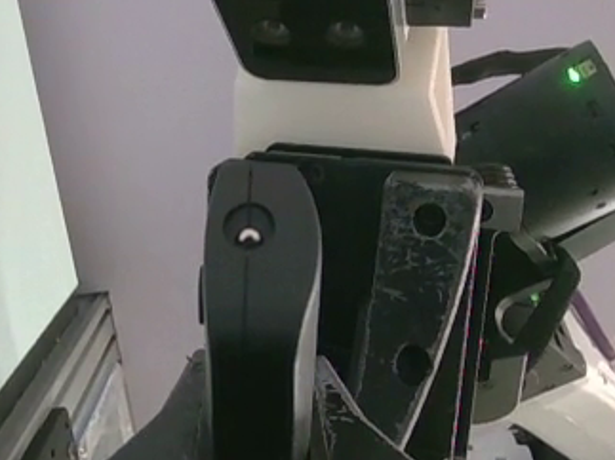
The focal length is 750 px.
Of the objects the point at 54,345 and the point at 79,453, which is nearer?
the point at 79,453

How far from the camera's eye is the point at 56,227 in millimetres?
639

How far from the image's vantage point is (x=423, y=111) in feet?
0.62

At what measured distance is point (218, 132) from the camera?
2.373ft

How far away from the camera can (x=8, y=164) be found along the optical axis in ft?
1.78

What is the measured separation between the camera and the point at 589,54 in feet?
0.81

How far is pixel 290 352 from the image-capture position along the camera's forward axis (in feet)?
0.28

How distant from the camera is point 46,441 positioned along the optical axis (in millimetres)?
511

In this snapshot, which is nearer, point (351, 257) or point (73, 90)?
point (351, 257)

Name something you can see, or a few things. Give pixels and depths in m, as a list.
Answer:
- bar (257, 286): 0.087 m

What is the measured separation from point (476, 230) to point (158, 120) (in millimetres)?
580

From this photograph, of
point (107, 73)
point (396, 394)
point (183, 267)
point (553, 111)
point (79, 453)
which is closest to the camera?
point (396, 394)

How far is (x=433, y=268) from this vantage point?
172 mm

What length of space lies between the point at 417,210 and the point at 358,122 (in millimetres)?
33

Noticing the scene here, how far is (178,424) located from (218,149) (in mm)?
635

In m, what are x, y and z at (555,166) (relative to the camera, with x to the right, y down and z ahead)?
(0.080, -0.021, 0.244)

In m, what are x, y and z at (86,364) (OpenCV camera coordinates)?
(-0.198, 0.120, 0.653)

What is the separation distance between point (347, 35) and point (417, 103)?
26mm
